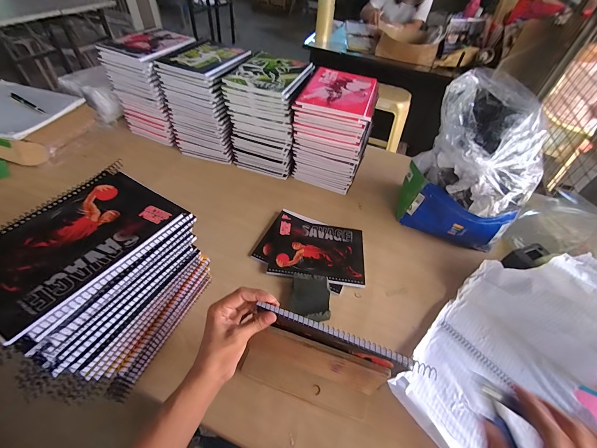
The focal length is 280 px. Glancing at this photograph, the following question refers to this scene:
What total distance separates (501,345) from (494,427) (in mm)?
334

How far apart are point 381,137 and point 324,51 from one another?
0.827 m

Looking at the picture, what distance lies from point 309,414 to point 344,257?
289 mm

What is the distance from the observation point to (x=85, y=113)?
2.697 feet

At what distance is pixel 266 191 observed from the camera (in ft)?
2.459

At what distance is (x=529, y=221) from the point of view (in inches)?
30.36

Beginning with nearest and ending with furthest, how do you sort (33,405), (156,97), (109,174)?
1. (109,174)
2. (156,97)
3. (33,405)

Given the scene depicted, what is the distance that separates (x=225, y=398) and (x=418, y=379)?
30.3 centimetres

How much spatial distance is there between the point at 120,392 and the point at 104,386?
7.0cm

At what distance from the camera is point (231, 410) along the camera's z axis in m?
0.404

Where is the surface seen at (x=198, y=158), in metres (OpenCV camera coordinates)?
(-0.292, -0.191, 0.803)

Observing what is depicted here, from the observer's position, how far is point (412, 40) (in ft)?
6.459

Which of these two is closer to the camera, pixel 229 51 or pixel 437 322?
pixel 437 322

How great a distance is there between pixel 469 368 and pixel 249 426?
1.201 ft

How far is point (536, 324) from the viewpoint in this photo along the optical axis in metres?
0.490

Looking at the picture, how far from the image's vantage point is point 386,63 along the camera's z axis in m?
2.089

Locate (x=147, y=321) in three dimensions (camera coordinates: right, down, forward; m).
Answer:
(-0.206, 0.132, 0.376)

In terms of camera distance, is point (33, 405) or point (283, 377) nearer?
point (283, 377)

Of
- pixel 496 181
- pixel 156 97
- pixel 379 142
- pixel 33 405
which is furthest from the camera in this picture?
pixel 379 142

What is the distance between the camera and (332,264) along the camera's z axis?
57.4 centimetres

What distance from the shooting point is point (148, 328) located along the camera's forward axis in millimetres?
381

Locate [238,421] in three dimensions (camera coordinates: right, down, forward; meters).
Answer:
(-0.087, 0.286, 0.398)
